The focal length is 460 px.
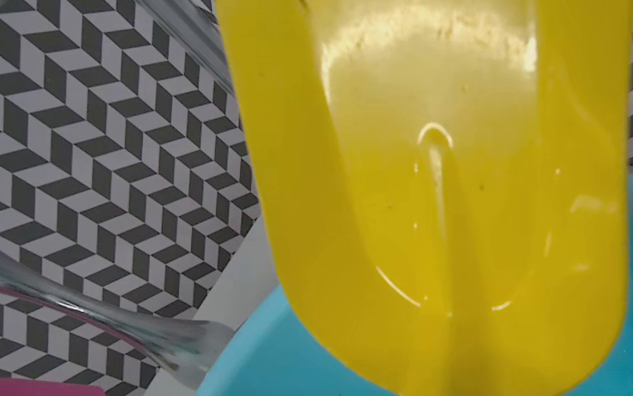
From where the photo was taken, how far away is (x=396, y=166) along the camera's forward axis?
92 mm

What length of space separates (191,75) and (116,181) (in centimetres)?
13.5

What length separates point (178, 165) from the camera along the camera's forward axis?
58.0 cm

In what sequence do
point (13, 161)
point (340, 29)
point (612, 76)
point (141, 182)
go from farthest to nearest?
point (141, 182)
point (13, 161)
point (340, 29)
point (612, 76)

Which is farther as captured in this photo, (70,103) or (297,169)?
(70,103)

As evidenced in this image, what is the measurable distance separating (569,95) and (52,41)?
0.53 m

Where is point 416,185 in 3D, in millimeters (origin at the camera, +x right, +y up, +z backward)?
(21, 2, -90)

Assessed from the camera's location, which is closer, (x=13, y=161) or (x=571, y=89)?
(x=571, y=89)

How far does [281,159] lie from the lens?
9.9cm

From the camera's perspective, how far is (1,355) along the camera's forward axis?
1.686ft

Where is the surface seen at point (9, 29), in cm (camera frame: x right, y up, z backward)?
(-26.1, 13.7, -48.7)

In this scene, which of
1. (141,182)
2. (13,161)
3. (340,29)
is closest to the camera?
(340,29)

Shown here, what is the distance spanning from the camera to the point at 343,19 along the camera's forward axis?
0.291ft

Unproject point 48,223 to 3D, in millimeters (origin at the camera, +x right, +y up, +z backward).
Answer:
(-255, -26, -523)

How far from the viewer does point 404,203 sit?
0.302 ft

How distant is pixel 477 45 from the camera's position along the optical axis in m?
0.08

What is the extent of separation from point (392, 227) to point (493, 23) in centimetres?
4.1

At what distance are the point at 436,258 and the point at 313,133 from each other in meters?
0.04

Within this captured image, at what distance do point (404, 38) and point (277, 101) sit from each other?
1.11 inches

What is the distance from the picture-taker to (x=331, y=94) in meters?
0.09

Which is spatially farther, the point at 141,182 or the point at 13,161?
the point at 141,182

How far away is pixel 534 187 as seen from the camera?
0.08 metres

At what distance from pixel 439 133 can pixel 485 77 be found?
1.3 cm
